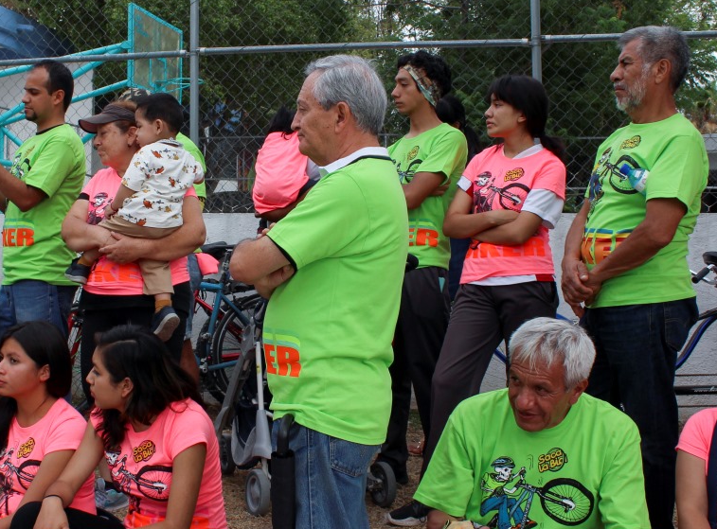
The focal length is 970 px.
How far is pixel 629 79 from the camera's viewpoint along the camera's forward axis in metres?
3.64

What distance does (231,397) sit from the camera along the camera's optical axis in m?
4.61

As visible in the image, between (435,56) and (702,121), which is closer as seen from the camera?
(435,56)

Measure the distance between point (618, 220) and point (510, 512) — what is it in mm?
1244

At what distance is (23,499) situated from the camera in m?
3.38

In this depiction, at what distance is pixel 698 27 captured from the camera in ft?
22.6

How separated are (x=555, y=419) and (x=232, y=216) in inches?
147

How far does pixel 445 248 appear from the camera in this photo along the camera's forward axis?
4.49m

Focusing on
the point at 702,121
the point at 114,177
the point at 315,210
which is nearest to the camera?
the point at 315,210

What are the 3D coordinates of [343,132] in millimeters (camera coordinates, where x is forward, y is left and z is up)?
(2558, 40, 351)

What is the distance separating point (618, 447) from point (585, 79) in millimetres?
3300

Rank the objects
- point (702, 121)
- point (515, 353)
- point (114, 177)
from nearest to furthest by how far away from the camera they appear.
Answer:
point (515, 353) < point (114, 177) < point (702, 121)

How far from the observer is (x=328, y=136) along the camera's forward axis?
8.37ft

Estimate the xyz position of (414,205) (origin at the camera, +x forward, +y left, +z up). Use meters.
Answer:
(4.37, -0.25, 0.27)

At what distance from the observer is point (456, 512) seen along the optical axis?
291 cm

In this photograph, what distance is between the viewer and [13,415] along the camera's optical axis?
11.9 feet

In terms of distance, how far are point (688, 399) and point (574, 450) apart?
2645 mm

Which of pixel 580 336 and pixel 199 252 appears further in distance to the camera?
pixel 199 252

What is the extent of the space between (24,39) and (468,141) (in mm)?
10137

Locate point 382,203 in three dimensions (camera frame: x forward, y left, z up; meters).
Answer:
(2.52, -0.06, 0.16)

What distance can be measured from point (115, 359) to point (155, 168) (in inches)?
46.2

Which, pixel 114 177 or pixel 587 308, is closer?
pixel 587 308

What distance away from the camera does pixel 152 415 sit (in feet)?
10.9
